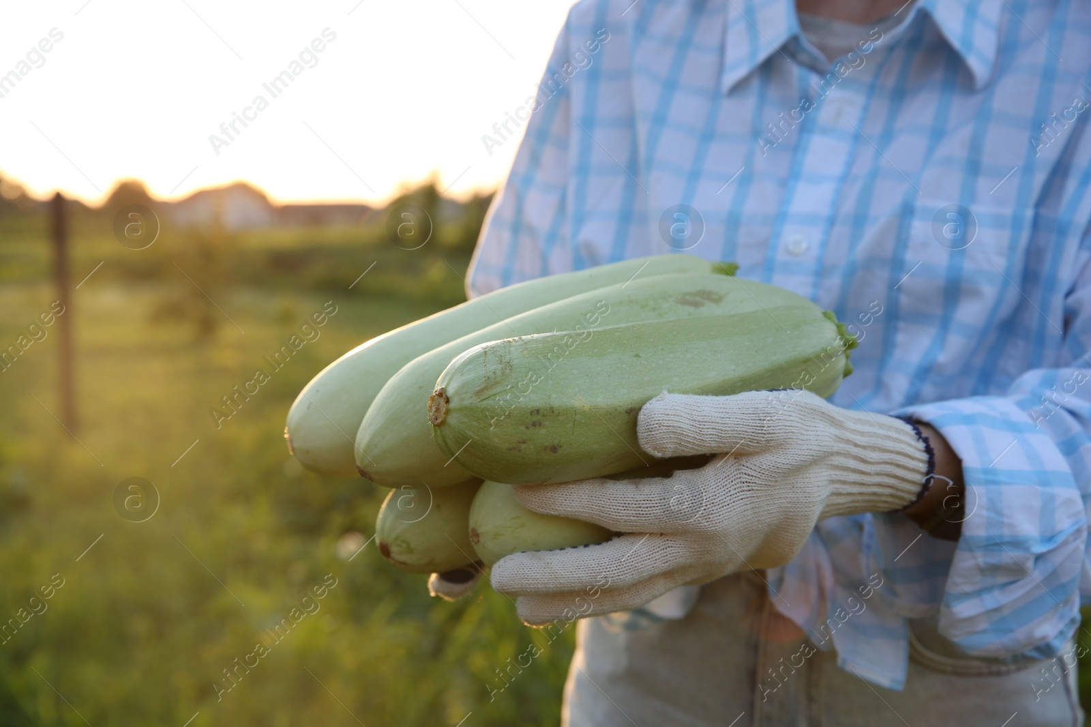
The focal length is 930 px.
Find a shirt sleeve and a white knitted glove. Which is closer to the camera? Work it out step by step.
Shirt sleeve: pixel (532, 193), depth ≈ 64.7 cm
White knitted glove: pixel (714, 497), depth ≈ 42.6 cm
Compare the depths: 42.6 < 64.7
Answer: white knitted glove
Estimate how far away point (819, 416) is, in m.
0.44
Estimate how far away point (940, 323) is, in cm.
53.3
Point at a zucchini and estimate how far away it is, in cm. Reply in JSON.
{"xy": [399, 345], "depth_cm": 47.0}
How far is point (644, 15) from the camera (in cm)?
60.8
